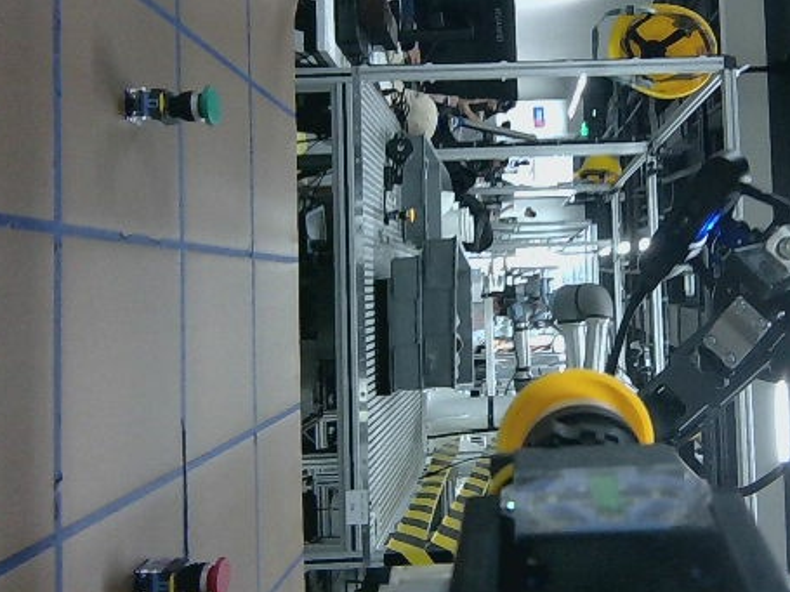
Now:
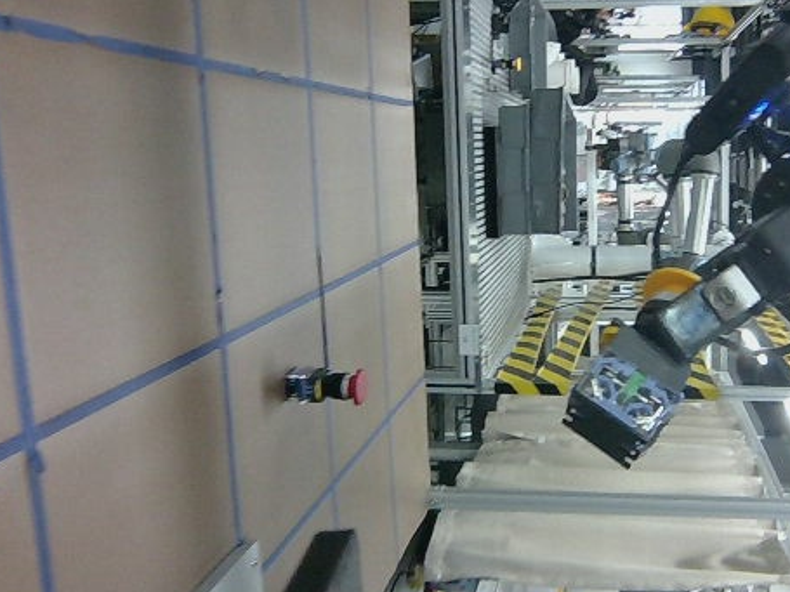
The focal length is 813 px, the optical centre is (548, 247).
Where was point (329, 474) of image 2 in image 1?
out of view
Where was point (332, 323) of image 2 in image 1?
[195, 505]
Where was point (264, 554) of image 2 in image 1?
out of view
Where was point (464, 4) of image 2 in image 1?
[356, 157]
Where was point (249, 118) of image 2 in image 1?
[110, 285]
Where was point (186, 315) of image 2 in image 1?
[16, 511]
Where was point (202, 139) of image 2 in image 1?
[52, 310]
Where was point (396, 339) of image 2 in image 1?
[272, 513]
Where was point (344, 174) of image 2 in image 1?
[218, 337]
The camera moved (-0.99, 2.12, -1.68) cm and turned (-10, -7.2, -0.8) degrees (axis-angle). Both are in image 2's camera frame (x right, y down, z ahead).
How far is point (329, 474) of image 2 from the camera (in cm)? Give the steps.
In image 1: out of view, so can't triangulate
Estimated depth ≈ 94.0 cm
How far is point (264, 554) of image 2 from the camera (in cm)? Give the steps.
In image 1: out of view, so can't triangulate
Estimated depth ≈ 77.1 cm
